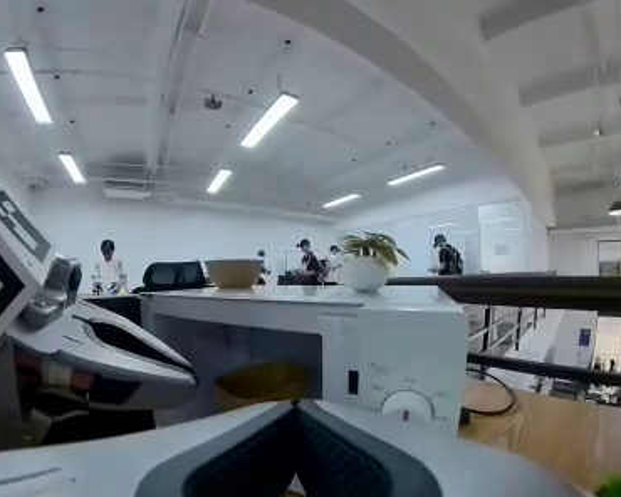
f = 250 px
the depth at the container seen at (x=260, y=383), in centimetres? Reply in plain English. The camera sees the container seen at (x=260, y=383) at a depth of 43.9 cm.
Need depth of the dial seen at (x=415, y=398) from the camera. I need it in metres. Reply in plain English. The distance between the lens and the dial seen at (x=415, y=398) is 0.156 m.
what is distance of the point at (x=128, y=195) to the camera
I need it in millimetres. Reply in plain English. The point at (x=128, y=195) appears at a camera distance of 4626 mm.
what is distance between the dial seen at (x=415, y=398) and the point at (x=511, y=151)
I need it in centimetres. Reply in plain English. The 3D distance between the dial seen at (x=415, y=398) and the point at (x=511, y=151) comes to 297.1 cm.
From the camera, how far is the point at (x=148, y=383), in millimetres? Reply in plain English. The depth of the point at (x=148, y=383) is 127 mm.
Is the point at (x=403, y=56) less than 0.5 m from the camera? nope
